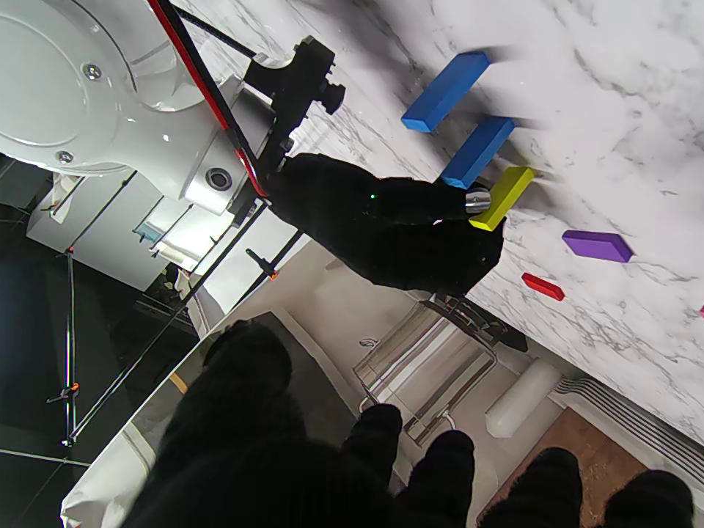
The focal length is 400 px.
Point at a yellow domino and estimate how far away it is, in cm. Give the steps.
Pixel: (502, 197)
Endpoints: (478, 228), (525, 166)
Apparent span = √((525 − 478)² + (228 − 166)²) = 78 px
Actual span ≈ 4.6 cm
Distance = focal length × actual span / apparent span = 400 × 4.6 / 78 = 23.6 cm
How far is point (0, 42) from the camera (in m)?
0.15
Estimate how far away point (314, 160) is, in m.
0.24
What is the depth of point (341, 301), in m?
1.09
